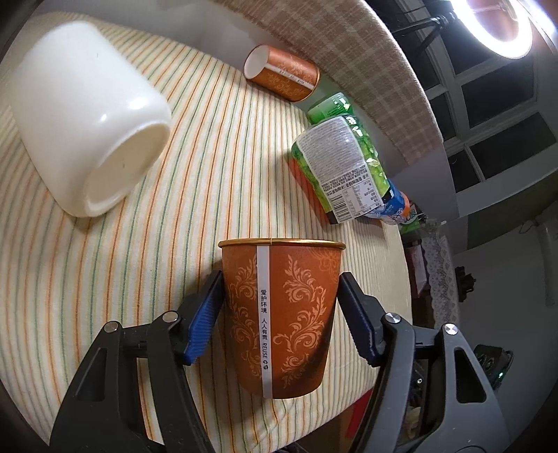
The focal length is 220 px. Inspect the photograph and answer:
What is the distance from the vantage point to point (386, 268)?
33.0cm

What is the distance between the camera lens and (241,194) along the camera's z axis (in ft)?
0.562

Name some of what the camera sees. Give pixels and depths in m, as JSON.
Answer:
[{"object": "orange paper cup", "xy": [281, 321], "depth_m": 0.088}]

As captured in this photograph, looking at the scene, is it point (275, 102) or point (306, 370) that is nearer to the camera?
point (306, 370)

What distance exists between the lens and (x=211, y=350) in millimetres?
112

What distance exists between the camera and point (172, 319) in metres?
0.072

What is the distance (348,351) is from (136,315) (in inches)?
8.30

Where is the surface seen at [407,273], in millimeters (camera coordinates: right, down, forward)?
(277, 112, 397)

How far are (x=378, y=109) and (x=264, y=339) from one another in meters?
0.423

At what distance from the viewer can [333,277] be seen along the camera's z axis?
0.332ft

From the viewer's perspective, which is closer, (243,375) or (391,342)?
(391,342)

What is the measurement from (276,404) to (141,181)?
0.189m

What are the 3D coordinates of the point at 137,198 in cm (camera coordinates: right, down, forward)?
(-8.8, -1.4, 11.2)

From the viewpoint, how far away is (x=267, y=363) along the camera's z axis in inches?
3.41

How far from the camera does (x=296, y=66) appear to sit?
0.731ft

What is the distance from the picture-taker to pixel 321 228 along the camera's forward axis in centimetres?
23.2

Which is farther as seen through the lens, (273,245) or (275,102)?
(275,102)

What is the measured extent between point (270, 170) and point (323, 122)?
0.069 metres
